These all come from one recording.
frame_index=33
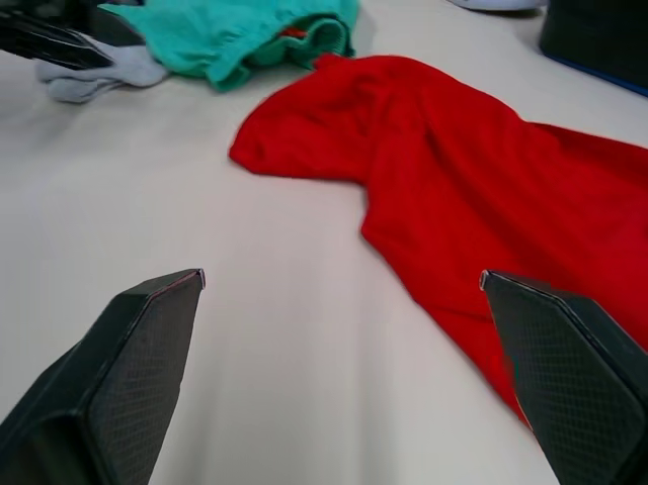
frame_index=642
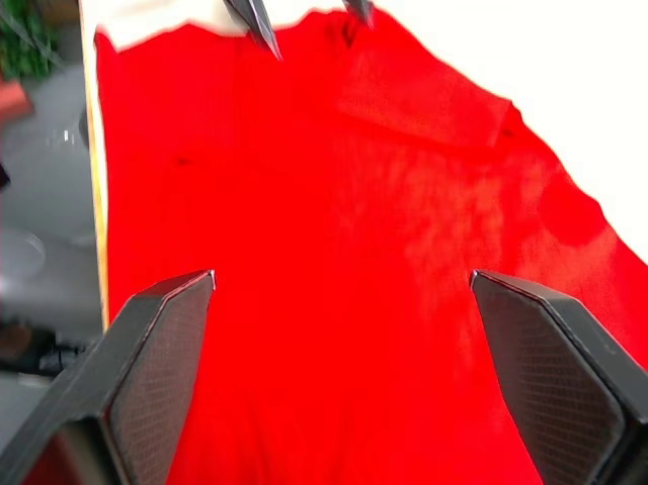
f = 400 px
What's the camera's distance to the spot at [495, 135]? Roughly 10.8 inches.
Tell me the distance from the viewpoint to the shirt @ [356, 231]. Roughly 9.3 inches.
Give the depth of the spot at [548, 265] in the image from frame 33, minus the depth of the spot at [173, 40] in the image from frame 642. -2.9 inches.
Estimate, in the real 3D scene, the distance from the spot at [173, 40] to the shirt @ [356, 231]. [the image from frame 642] Roughly 9.1 inches.
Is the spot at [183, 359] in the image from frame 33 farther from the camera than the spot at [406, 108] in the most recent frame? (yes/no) No.
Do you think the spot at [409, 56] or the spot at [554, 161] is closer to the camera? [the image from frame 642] The spot at [554, 161].
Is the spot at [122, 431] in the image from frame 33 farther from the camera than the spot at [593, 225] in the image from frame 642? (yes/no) No.
